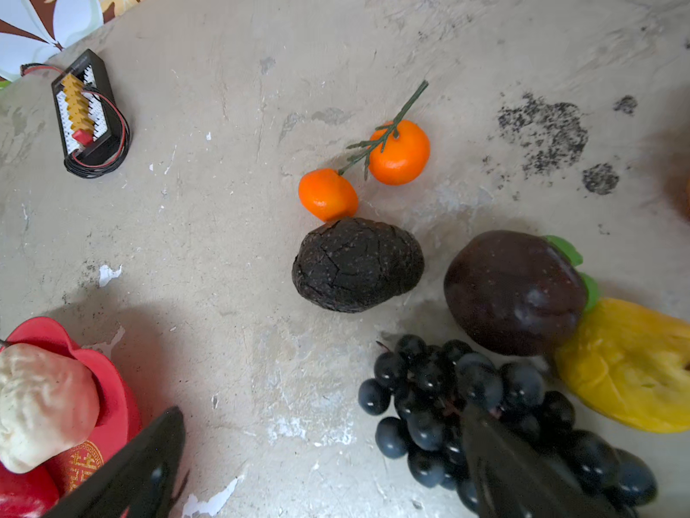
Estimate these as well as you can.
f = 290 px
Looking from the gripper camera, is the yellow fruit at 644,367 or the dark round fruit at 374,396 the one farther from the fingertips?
the yellow fruit
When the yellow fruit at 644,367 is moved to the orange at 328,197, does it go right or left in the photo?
left
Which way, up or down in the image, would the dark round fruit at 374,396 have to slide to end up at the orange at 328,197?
up
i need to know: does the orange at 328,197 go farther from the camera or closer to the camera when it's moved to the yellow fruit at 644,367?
closer
